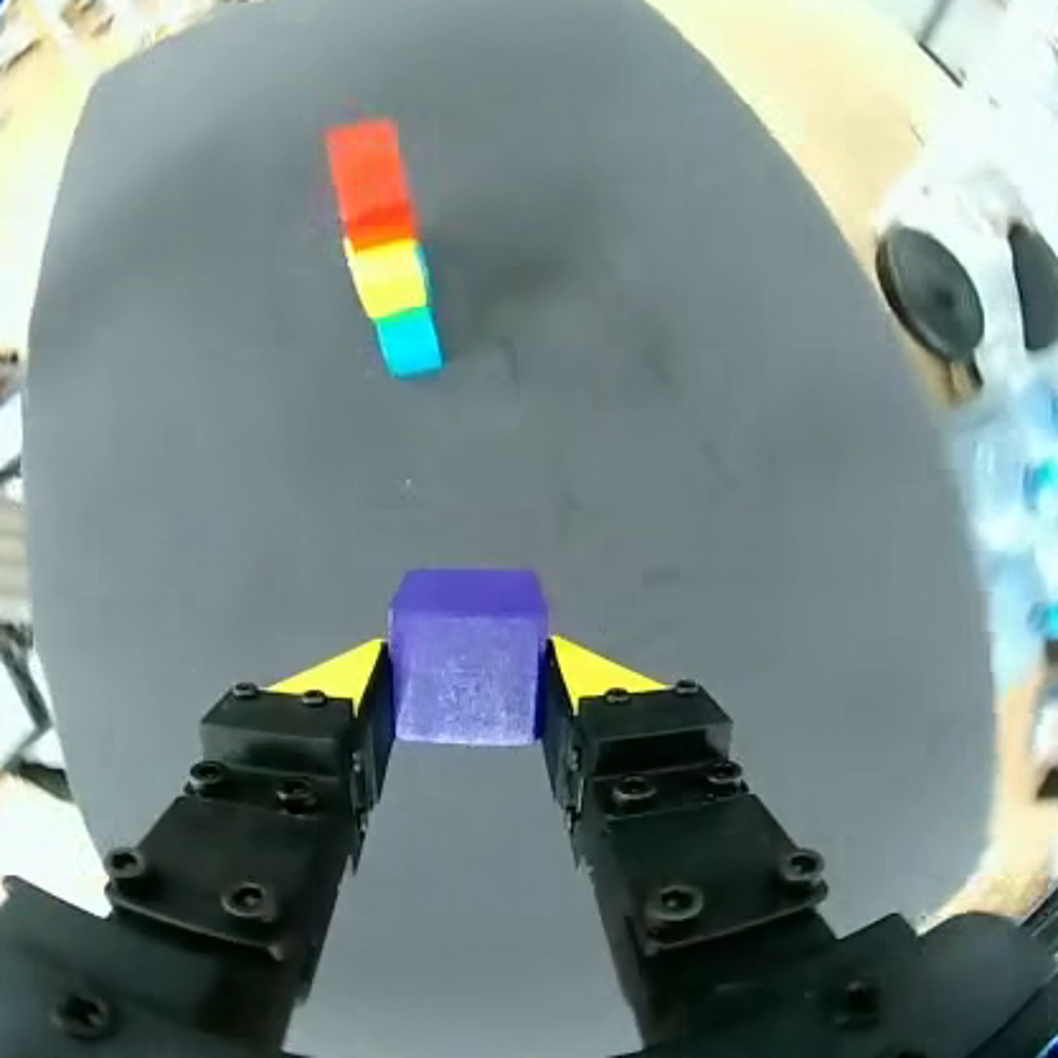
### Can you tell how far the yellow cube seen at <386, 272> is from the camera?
9.1 in

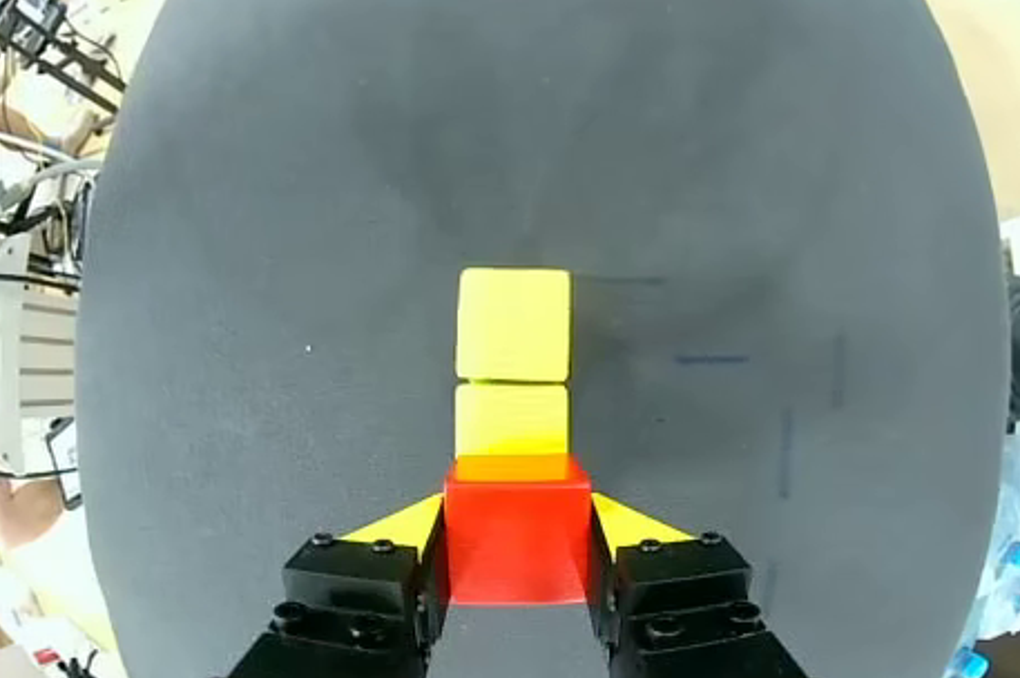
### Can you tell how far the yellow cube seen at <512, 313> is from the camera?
5.0 in

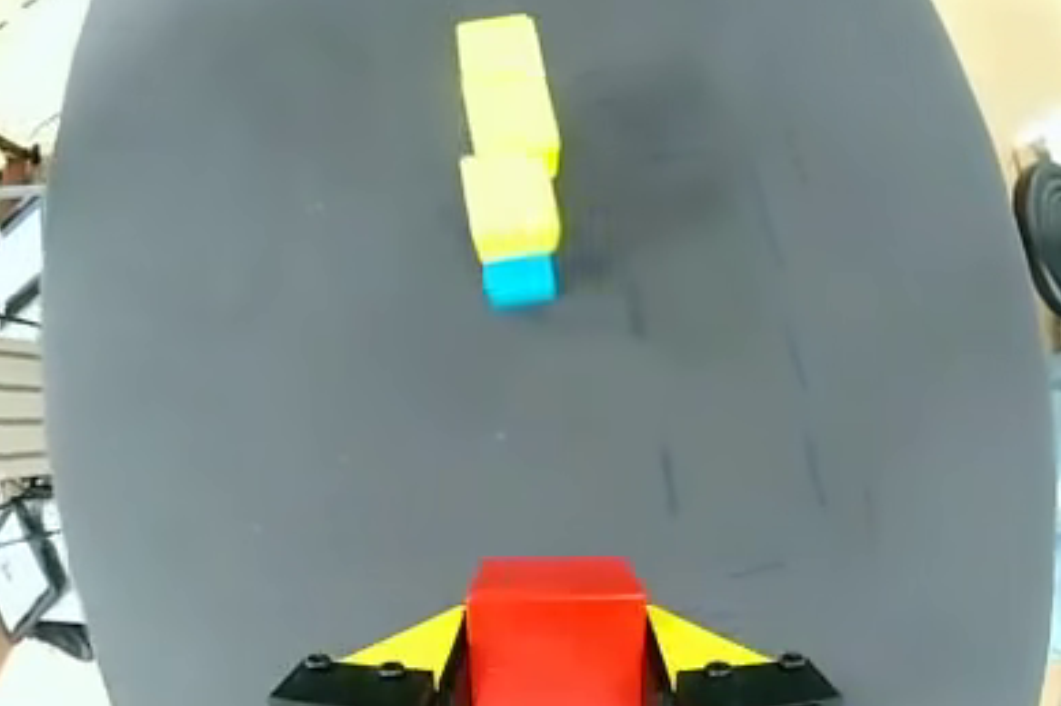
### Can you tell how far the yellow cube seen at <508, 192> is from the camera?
7.7 in

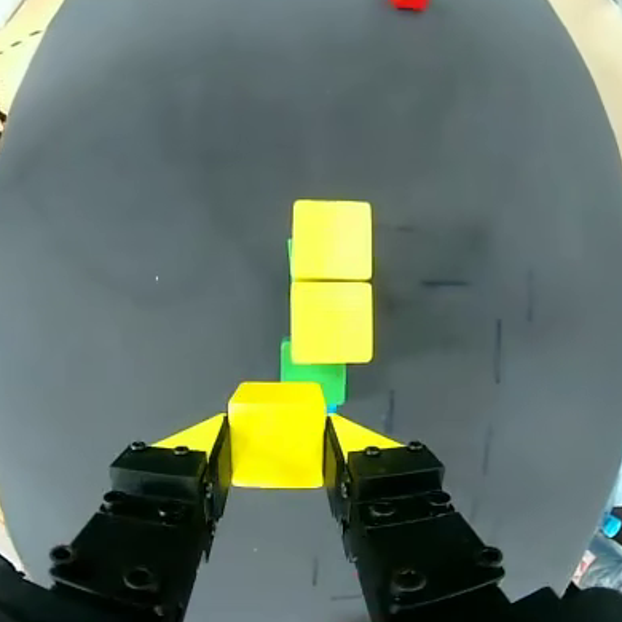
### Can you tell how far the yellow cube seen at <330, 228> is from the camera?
4.9 in

